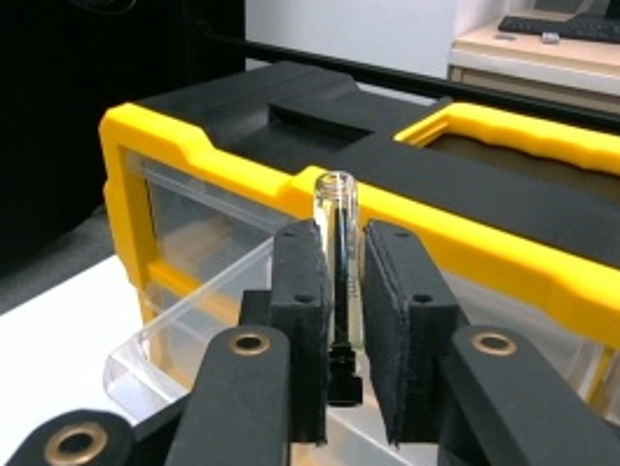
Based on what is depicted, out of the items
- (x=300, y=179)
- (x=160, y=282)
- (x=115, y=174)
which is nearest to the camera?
(x=300, y=179)

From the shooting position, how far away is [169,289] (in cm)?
31.6

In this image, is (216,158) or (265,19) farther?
(265,19)

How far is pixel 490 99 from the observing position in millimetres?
1046

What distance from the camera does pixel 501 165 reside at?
0.257 metres

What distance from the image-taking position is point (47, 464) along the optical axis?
0.051 meters

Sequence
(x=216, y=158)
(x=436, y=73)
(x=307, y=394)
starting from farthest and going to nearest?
(x=436, y=73) > (x=216, y=158) > (x=307, y=394)

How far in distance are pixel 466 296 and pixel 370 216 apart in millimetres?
45

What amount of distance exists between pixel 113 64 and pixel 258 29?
476 millimetres

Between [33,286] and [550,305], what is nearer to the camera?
[550,305]

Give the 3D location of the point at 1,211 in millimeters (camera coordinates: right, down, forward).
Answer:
(-831, -57, 1341)

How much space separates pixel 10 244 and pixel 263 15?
102.4cm

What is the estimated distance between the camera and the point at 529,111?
102.1 cm

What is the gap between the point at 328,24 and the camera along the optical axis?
149.1cm

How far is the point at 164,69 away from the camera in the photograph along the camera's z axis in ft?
5.376

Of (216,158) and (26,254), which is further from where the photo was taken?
(26,254)

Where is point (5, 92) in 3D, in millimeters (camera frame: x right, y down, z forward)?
(-761, -351, 1245)

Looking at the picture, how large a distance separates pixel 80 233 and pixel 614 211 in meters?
1.695

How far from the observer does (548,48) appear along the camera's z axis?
129.3cm

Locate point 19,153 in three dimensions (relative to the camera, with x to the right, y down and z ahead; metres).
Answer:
(-0.773, -0.212, 1.328)

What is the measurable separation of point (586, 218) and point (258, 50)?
1.250 meters

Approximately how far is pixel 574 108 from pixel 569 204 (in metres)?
0.934

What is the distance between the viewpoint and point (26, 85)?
1284mm
